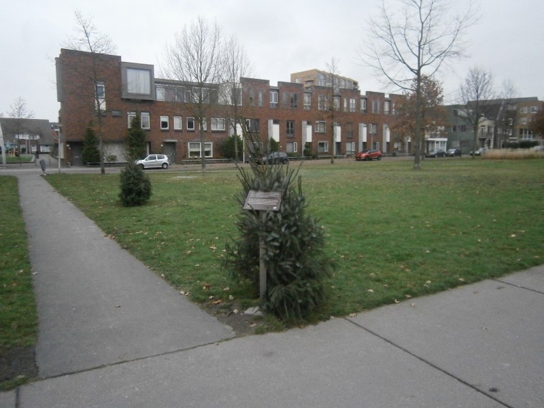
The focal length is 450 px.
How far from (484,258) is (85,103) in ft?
139

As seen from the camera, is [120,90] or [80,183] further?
[120,90]

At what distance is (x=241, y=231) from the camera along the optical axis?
5.33 meters

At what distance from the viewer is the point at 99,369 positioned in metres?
3.88

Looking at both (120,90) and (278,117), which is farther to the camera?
(278,117)

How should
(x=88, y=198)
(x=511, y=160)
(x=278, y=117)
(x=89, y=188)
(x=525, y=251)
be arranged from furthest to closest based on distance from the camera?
(x=278, y=117) → (x=511, y=160) → (x=89, y=188) → (x=88, y=198) → (x=525, y=251)

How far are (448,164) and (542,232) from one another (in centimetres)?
3281

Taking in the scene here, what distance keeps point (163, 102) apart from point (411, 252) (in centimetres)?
5030

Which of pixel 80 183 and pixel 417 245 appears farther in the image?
pixel 80 183

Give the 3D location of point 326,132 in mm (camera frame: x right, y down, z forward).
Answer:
(8482, -11150, 71000)

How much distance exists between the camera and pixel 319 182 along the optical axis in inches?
874

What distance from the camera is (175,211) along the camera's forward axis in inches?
495

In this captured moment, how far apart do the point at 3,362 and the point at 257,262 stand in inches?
106

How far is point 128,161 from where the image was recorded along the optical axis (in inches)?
546

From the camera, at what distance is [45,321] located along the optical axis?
4.93m

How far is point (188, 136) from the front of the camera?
56.0m

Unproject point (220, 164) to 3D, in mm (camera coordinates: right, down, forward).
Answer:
(-5967, -4544, 52594)

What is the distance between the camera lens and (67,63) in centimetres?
3859

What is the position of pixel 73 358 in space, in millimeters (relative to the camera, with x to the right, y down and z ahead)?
(-1788, 1396, 4082)

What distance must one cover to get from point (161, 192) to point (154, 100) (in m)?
37.9

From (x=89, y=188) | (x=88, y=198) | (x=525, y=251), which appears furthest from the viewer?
(x=89, y=188)

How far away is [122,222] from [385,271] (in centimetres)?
683

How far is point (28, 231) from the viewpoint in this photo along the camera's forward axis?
32.2ft
